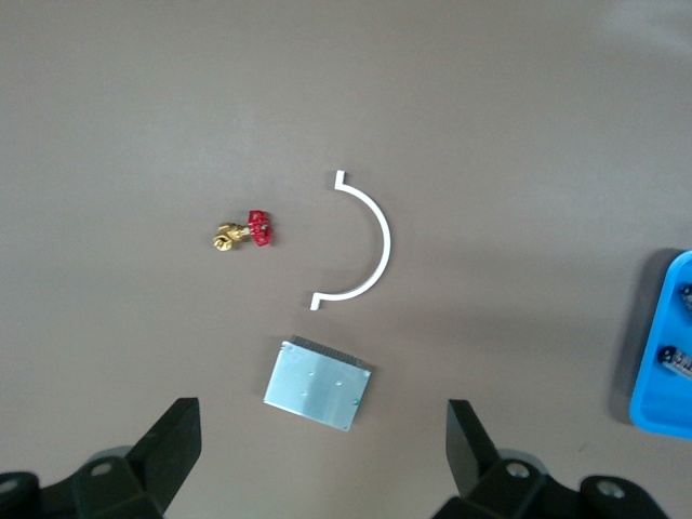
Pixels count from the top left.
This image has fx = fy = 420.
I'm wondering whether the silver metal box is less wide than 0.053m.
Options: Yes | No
No
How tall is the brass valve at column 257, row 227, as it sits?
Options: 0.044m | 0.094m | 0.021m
0.044m
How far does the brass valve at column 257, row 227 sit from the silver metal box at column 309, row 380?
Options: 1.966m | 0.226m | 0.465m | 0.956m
0.226m
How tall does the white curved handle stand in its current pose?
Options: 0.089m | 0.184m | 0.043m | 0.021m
0.021m
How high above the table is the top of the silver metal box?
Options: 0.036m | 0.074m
0.036m
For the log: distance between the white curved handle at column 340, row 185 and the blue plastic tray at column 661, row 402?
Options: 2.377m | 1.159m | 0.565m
0.565m
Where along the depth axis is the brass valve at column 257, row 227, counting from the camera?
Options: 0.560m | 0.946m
0.560m
